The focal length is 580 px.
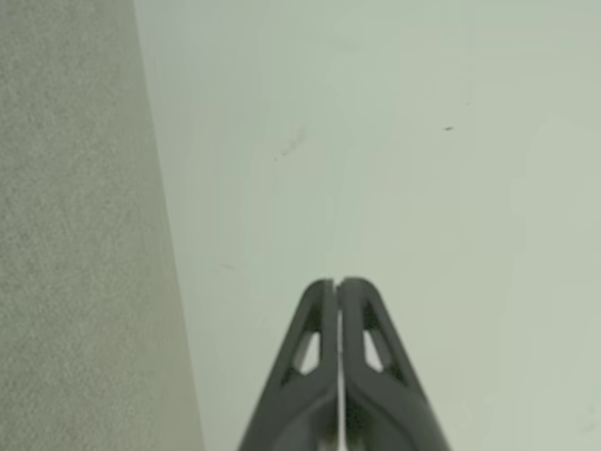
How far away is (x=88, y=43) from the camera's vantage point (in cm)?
24.8

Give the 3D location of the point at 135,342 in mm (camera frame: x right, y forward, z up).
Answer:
(-87, 312, -61)

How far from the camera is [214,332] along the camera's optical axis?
2.105 feet

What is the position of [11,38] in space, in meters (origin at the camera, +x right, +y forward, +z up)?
(-0.095, 0.192, 0.062)

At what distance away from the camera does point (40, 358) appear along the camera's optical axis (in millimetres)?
217

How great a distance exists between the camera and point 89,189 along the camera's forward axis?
0.250 m

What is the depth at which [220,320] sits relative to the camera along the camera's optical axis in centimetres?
63.9

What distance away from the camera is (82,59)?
24.2 centimetres

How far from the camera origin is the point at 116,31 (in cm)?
27.9

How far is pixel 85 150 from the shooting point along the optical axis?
0.811ft

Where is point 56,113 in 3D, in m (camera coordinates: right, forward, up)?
(-0.092, 0.222, 0.043)

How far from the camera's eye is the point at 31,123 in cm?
20.6
